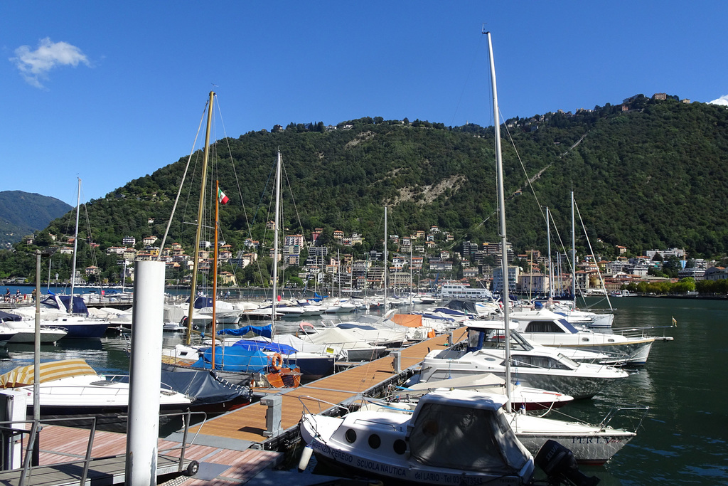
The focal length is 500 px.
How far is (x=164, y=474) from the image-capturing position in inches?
263

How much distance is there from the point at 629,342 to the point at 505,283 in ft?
47.5

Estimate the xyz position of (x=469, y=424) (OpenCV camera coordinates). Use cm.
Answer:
(160, 275, 752)

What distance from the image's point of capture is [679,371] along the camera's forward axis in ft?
69.9

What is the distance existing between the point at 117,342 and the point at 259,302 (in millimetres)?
28927

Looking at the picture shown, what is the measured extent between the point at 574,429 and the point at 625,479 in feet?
4.58

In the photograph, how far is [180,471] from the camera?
266 inches

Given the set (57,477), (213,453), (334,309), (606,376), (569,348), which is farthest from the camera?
(334,309)

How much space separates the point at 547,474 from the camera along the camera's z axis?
317 inches

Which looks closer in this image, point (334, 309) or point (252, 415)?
point (252, 415)

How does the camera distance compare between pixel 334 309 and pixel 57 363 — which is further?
pixel 334 309

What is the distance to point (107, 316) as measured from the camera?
1398 inches

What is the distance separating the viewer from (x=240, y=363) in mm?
17047

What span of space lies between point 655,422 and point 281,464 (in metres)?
10.6

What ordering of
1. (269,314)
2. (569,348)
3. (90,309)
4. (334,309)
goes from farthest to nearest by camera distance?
(334,309) > (269,314) > (90,309) > (569,348)

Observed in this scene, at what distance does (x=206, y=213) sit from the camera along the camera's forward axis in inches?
922

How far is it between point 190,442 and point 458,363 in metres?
8.69

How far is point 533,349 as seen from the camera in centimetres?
1627

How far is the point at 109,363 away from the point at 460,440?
68.6ft

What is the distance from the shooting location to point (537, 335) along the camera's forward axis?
882 inches

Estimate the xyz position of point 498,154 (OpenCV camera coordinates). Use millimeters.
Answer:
(3499, -2302, 12953)

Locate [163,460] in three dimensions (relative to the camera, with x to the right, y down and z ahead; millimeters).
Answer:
(-2804, 3027, 6926)
